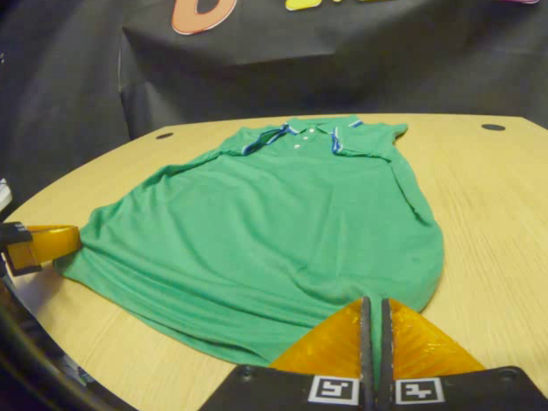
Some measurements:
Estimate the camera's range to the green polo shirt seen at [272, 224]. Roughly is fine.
27 centimeters
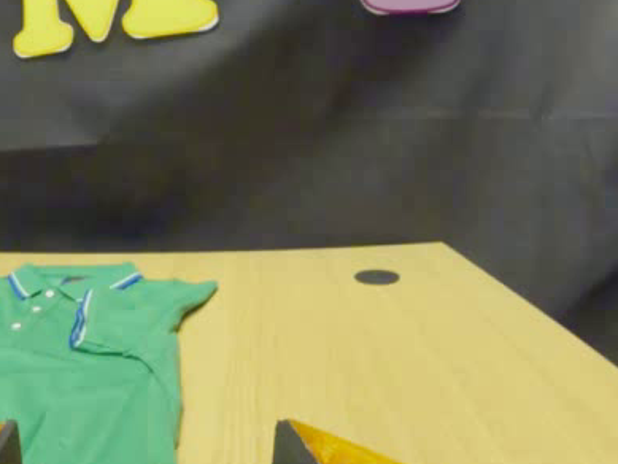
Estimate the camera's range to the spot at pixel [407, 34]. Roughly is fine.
67 centimeters
